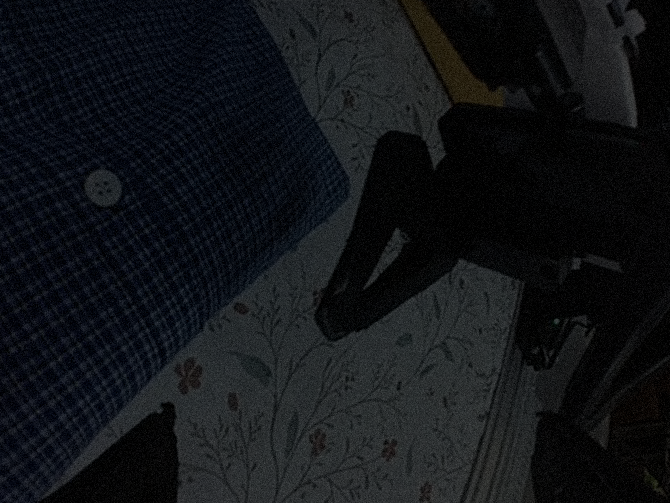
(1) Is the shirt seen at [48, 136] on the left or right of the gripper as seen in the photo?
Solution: Left.
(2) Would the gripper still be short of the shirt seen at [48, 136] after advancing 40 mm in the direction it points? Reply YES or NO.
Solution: YES.
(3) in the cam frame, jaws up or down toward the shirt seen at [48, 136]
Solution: Up.
